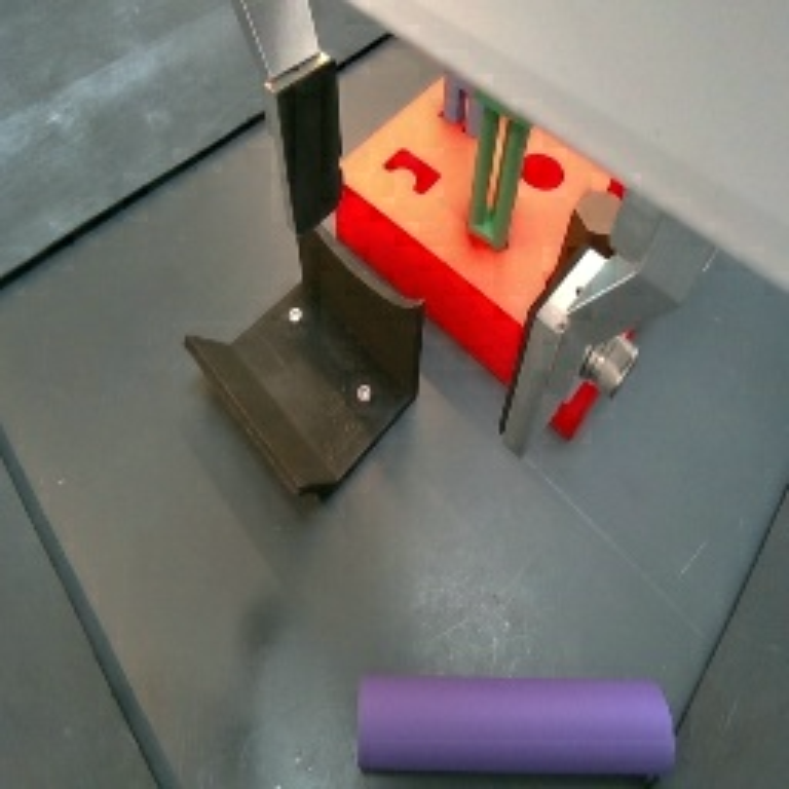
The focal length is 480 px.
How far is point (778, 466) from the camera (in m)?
0.321
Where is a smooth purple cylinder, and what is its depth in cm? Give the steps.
Location: (408, 725)
Edge pixels: (358, 723), (669, 728)
Span in pixels = √((669 − 358)² + (728 − 723)²) = 311 px
Physical span ≈ 14.8 cm
Depth = focal length × physical span / span in pixels = 480 × 14.8 / 311 = 22.8 cm
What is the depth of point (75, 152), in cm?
40.5
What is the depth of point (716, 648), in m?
0.270
